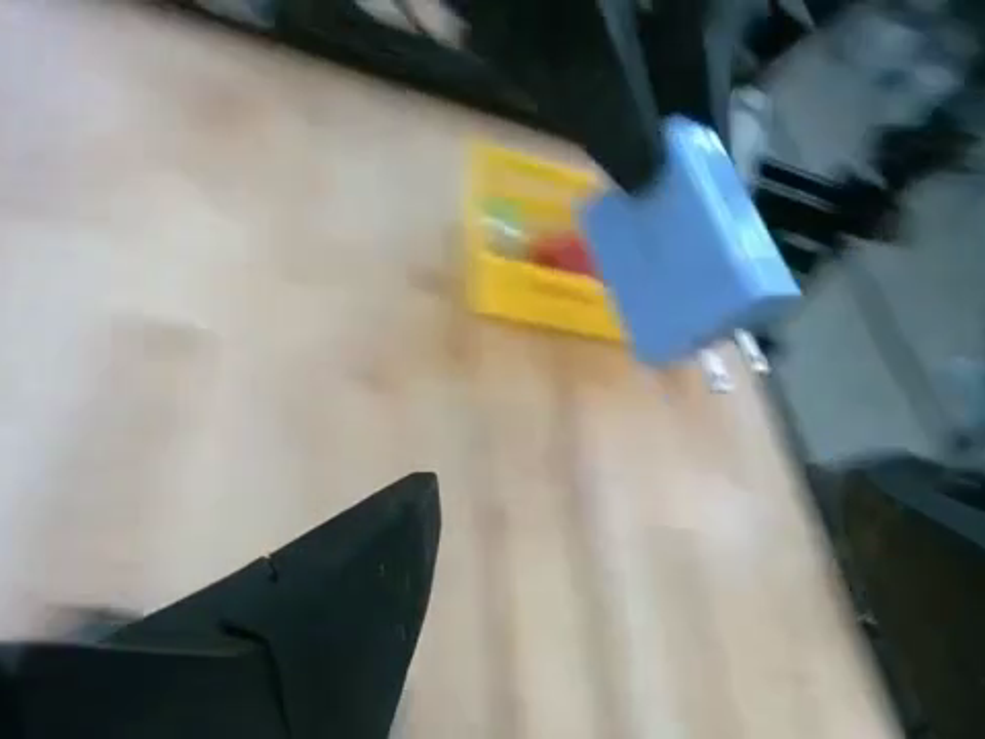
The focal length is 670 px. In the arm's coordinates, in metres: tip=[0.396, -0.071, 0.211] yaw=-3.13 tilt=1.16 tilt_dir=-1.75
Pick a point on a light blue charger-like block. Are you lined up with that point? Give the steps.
Light blue charger-like block: at (684, 243)
Going straight down, the gripper lands: below the image
Error right in the image ≈ 0.022 m
Error up in the image ≈ 0.088 m
Image right, in the arm's axes = (cos(yaw), sin(yaw)) = (cos(-3.13), sin(-3.13)) = (-1.000, -0.012)
Image up, in the arm's axes = (-sin(yaw), cos(yaw)) = (0.012, -1.000)
Move = error right * image right + error up * image up = 0.022 * (-1.000, -0.012) + 0.088 * (0.012, -1.000) = (-0.021, -0.088) m
New position = tip + move = (0.396, -0.071) + (-0.021, -0.088) = (0.375, -0.159) m
Length of the move = sqrt((-0.021)^2 + (-0.088)^2) = 0.090 m
Lined up (within 0.02 m)? 0.090 >= 0.02, so no
